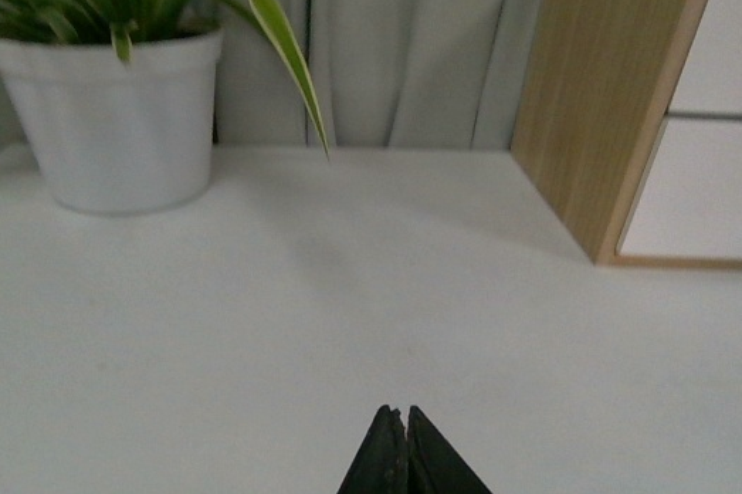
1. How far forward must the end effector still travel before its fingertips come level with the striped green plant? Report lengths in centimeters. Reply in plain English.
36.6 cm along the approach axis.
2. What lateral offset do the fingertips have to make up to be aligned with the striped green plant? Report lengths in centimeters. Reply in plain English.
That's 16.1 cm to the left.
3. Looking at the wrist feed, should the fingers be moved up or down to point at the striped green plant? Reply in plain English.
Shift up, then it points at the striped green plant.
